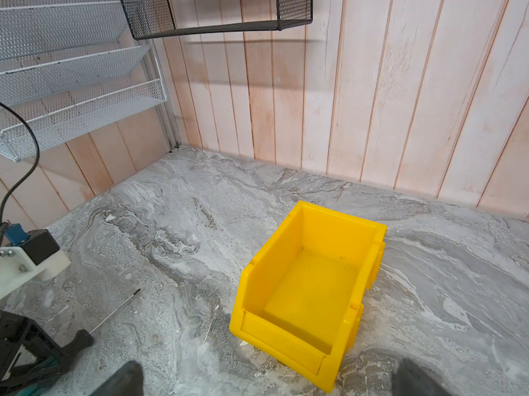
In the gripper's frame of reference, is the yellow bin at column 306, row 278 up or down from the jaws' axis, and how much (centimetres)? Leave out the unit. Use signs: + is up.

-13.8

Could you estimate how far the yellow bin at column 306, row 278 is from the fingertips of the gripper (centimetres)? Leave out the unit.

27.5

